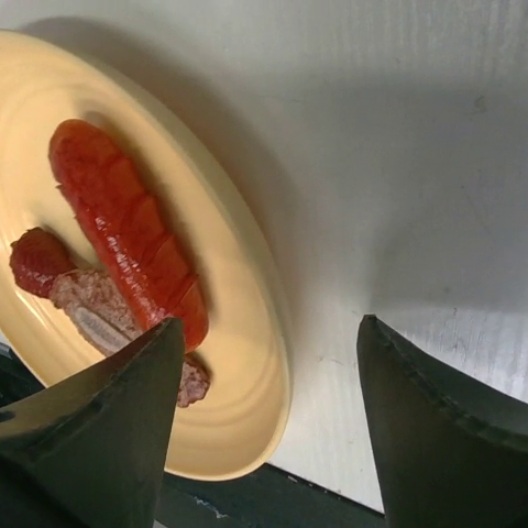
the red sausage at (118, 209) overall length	0.09 m
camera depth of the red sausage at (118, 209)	0.16 m
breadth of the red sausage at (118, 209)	0.03 m
